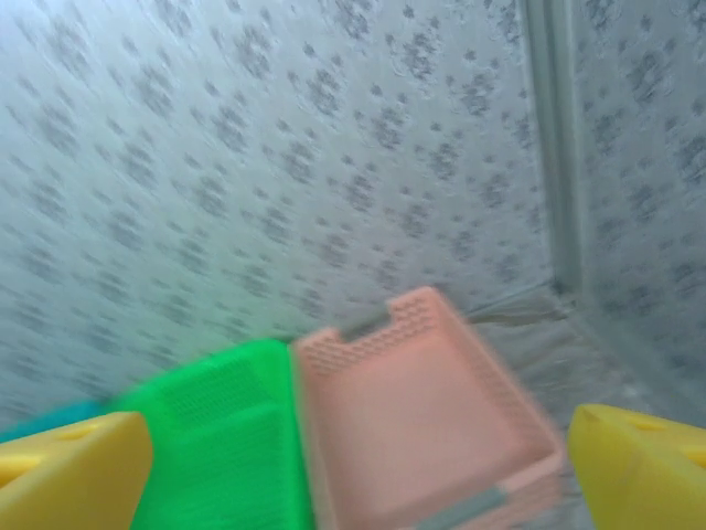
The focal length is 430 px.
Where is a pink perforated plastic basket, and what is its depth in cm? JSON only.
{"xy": [425, 438], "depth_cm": 48.1}
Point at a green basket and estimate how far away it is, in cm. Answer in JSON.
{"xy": [218, 413], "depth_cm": 60.4}
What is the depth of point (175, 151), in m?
0.50
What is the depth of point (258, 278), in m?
0.59
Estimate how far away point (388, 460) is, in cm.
47.2
